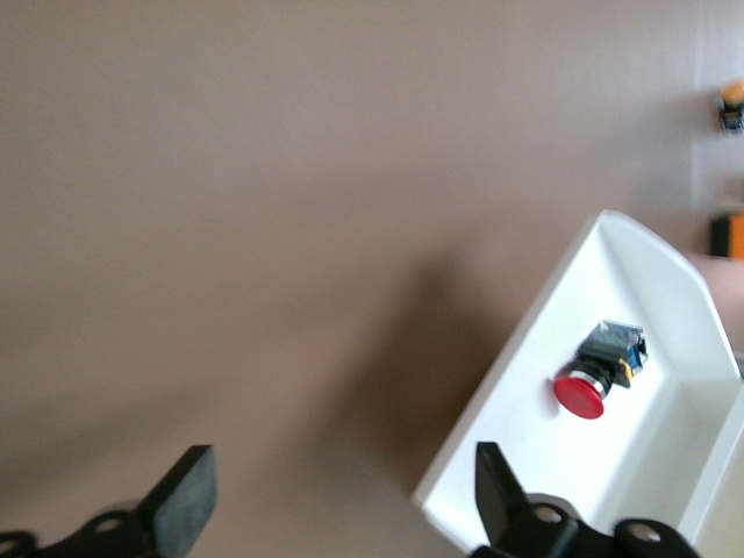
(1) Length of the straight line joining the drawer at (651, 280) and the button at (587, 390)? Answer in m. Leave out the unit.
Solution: 0.12
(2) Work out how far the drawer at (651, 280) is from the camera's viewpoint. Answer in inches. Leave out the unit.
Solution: 15
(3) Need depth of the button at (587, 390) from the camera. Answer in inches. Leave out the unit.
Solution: 13
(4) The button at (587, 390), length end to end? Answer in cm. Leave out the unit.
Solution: 4
